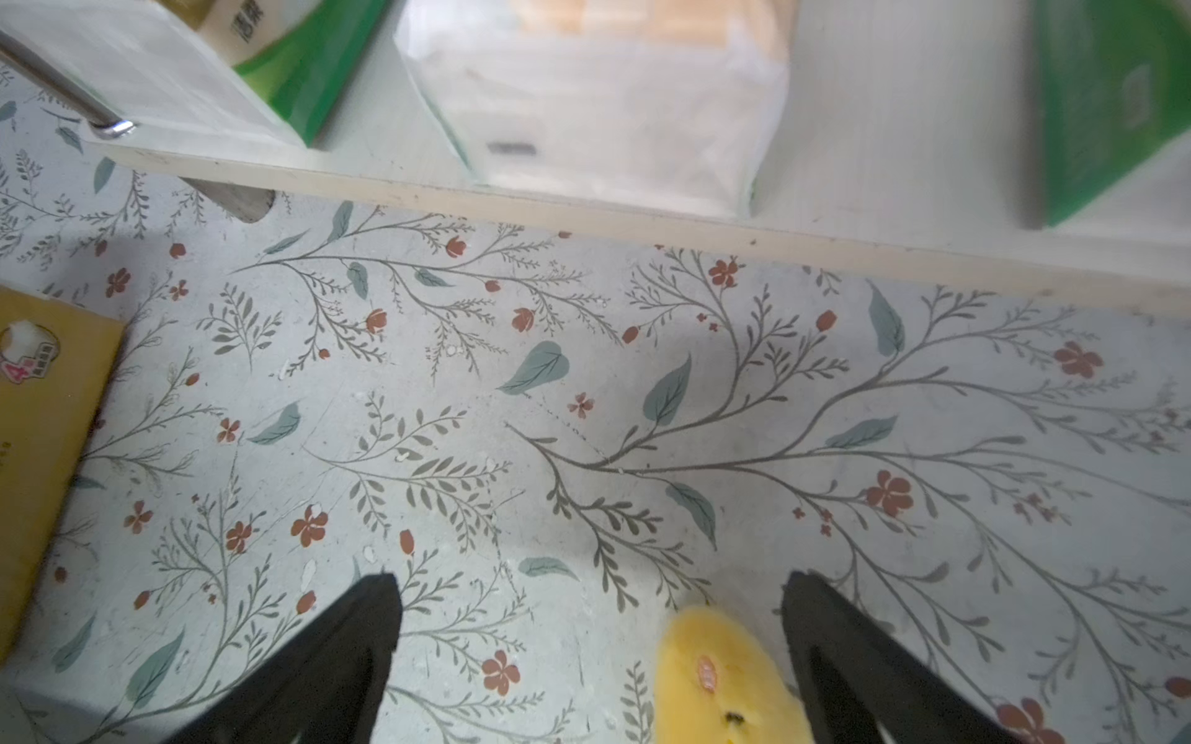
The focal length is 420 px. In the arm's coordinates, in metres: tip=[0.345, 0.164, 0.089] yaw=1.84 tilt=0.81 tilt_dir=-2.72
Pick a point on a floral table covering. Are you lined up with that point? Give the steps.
Floral table covering: pixel (572, 427)
Spot straight below the gripper: (621, 567)
Gap right in the image ≈ -0.021 m
Gap up in the image ≈ 0.053 m
Image right, in the arm's axes = (cos(yaw), sin(yaw)) = (cos(1.84), sin(1.84)) = (-0.266, 0.964)
Image up, in the arm's axes = (-sin(yaw), cos(yaw)) = (-0.964, -0.266)
Move = gap right * image right + gap up * image up = -0.021 * (-0.266, 0.964) + 0.053 * (-0.964, -0.266) = (-0.046, -0.034) m
Goal = tip + move = (0.345, 0.164) + (-0.046, -0.034) = (0.299, 0.130) m
Distance to move = sqrt((-0.046)^2 + (-0.034)^2) = 0.057 m
Lined up (within 0.02 m)? 0.057 >= 0.02, so no
